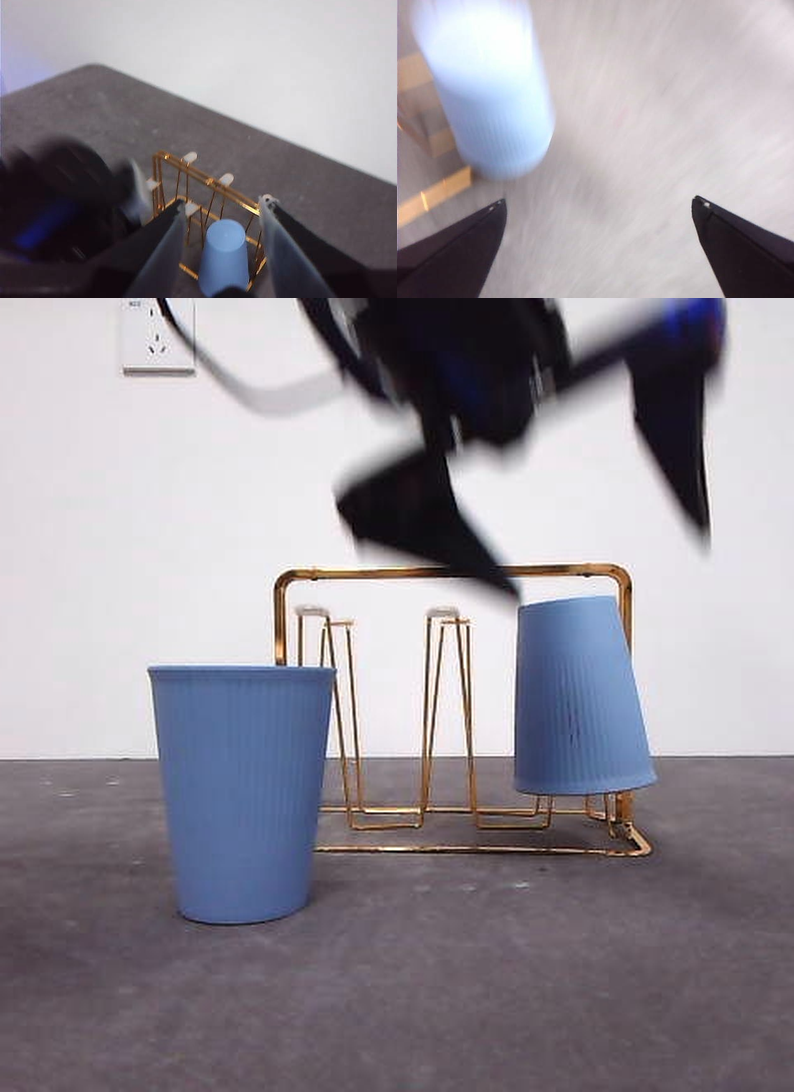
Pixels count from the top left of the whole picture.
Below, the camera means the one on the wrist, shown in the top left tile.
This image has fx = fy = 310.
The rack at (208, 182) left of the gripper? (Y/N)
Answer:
Y.
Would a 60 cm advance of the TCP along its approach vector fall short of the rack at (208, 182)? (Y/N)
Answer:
N.
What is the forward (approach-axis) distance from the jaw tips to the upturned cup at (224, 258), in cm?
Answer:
24.3
